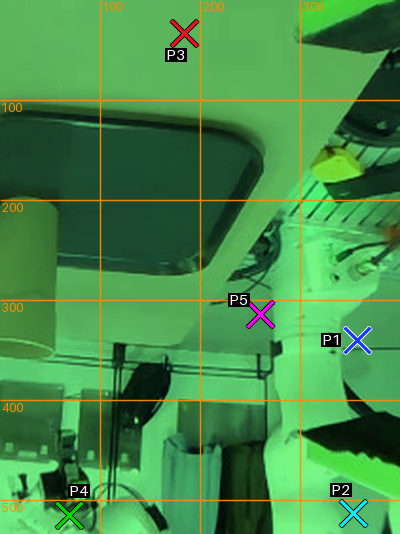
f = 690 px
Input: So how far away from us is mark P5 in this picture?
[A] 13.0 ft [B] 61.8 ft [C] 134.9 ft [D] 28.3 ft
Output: A
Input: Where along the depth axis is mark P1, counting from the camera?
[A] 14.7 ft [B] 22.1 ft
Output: A
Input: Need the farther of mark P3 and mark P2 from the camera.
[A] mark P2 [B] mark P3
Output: A
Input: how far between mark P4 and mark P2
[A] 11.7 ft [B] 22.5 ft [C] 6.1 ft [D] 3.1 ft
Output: A
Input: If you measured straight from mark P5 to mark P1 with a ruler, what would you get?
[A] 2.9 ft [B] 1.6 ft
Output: A
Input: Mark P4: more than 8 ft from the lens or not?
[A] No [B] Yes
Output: A
